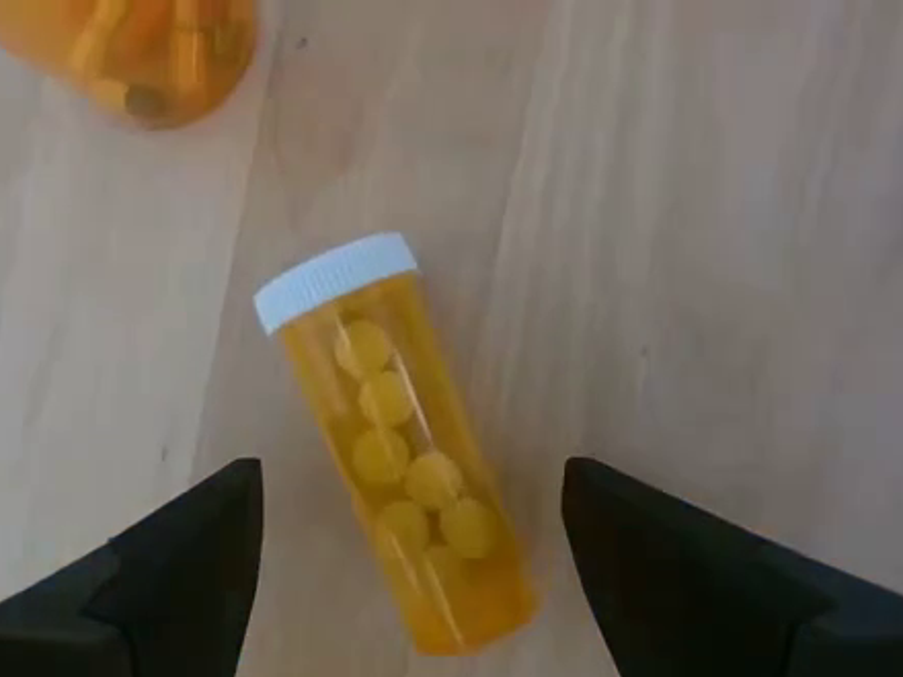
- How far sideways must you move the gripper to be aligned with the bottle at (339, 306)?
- Maybe 1.3cm left.
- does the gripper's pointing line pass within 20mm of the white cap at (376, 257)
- no
